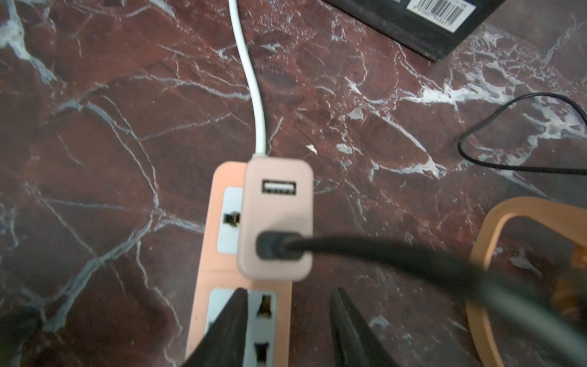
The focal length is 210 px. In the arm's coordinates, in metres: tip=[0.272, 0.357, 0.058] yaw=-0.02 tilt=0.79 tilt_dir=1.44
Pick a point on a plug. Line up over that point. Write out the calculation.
Plug: pixel (278, 187)
Spot straight below the gripper: (287, 293)
Gap right in the image ≈ -0.008 m
Gap up in the image ≈ 0.040 m
Image right, in the arm's axes = (cos(yaw), sin(yaw)) = (cos(-0.02), sin(-0.02)) = (1.000, -0.020)
Image up, in the arm's axes = (-sin(yaw), cos(yaw)) = (0.020, 1.000)
Move = gap right × image right + gap up × image up = -0.008 × (1.000, -0.020) + 0.040 × (0.020, 1.000) = (-0.007, 0.040) m
Target = tip + move = (0.272, 0.357) + (-0.007, 0.040) = (0.265, 0.397) m
Distance to move = √((-0.007)² + 0.040²) = 0.041 m
Lined up already (within 0.02 m)? 0.041 ≥ 0.02, so no
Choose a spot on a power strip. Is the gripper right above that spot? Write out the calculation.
Power strip: pixel (221, 278)
Spot straight below the gripper: (287, 293)
Gap right in the image ≈ -0.034 m
Gap up in the image ≈ 0.007 m
Image right, in the arm's axes = (cos(yaw), sin(yaw)) = (cos(-0.02), sin(-0.02)) = (1.000, -0.020)
Image up, in the arm's axes = (-sin(yaw), cos(yaw)) = (0.020, 1.000)
Move = gap right × image right + gap up × image up = -0.034 × (1.000, -0.020) + 0.007 × (0.020, 1.000) = (-0.034, 0.008) m
Target = tip + move = (0.272, 0.357) + (-0.034, 0.008) = (0.238, 0.365) m
Distance to move = √((-0.034)² + 0.008²) = 0.035 m
Lined up (within 0.02 m)? 0.035 ≥ 0.02, so no
